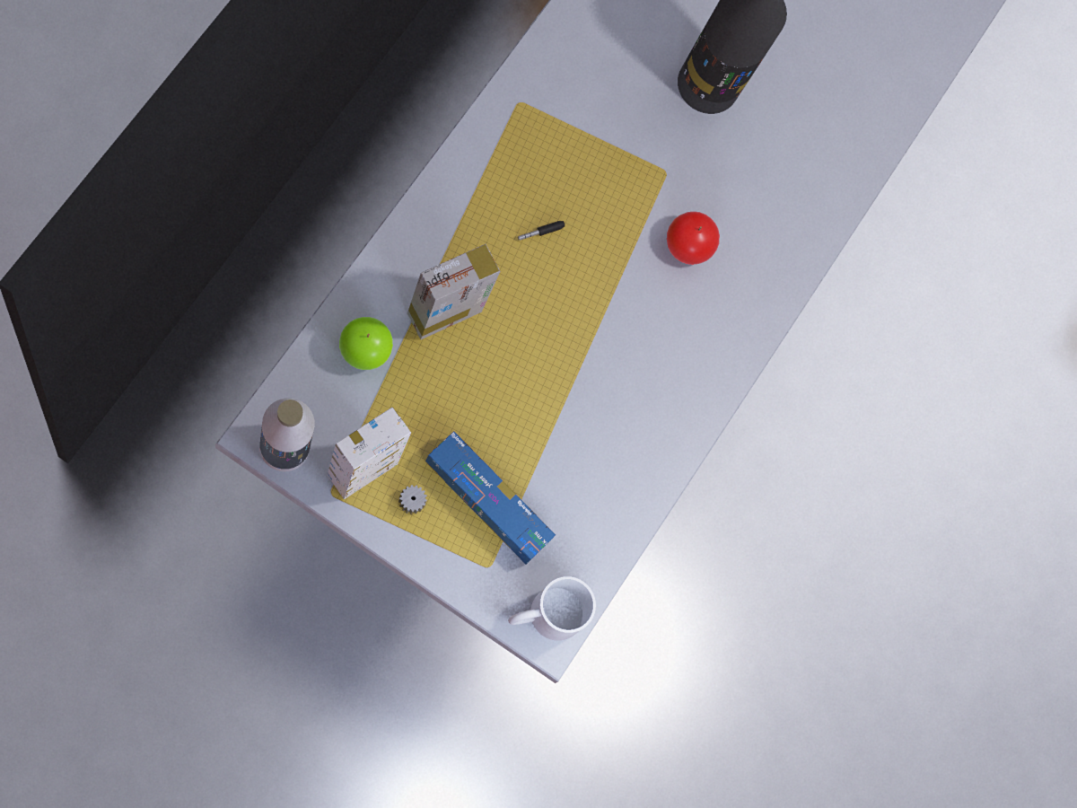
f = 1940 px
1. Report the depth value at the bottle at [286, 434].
Depth: 2.30 meters.
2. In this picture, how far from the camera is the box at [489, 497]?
Somewhere near 2.44 meters.
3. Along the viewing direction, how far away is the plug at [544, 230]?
Looks like 2.57 meters.
